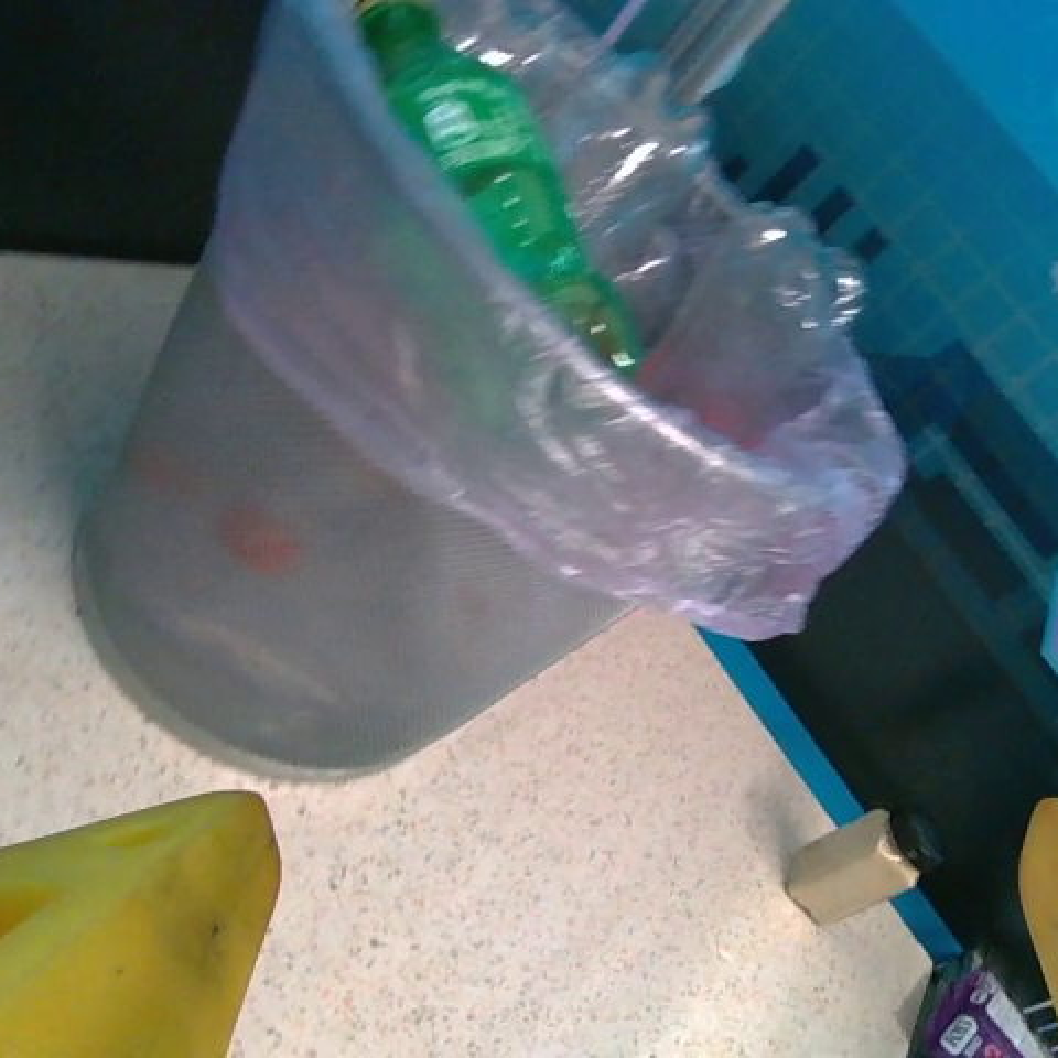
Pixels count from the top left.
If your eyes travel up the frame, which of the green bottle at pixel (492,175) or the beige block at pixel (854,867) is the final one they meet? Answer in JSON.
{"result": "the green bottle"}

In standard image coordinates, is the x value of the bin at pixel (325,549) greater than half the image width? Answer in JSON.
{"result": "no"}

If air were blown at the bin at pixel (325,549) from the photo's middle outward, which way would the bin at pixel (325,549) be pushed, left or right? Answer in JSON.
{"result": "left"}

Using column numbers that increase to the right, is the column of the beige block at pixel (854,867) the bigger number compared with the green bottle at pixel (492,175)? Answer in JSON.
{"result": "yes"}

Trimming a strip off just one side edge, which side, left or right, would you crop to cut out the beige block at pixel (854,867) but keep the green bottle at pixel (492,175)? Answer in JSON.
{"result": "right"}

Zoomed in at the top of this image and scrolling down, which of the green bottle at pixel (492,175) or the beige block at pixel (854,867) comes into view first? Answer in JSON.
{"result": "the green bottle"}

